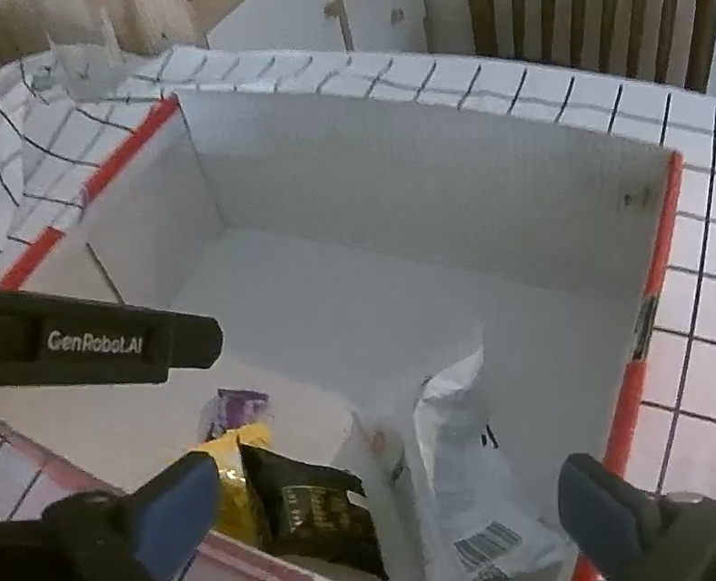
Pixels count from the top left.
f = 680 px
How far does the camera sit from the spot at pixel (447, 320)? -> 13.9 inches
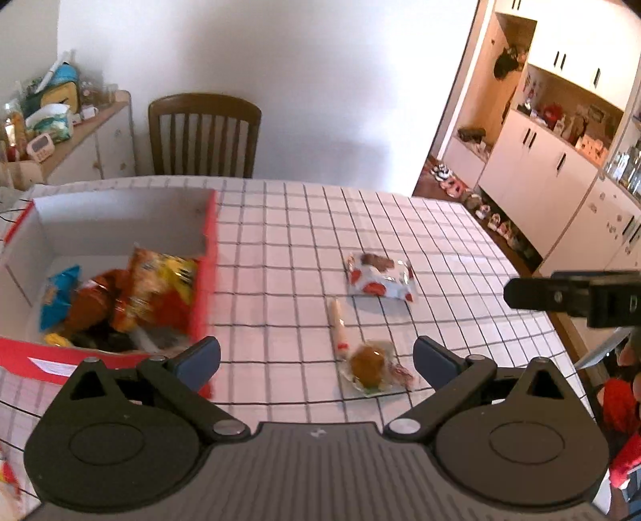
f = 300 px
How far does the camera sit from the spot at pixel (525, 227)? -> 72.9 inches
